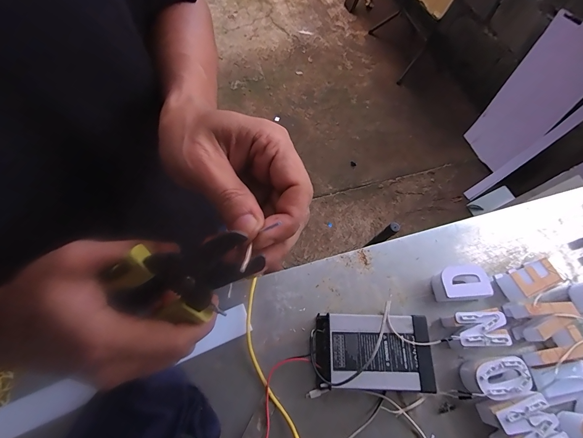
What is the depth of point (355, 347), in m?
0.463
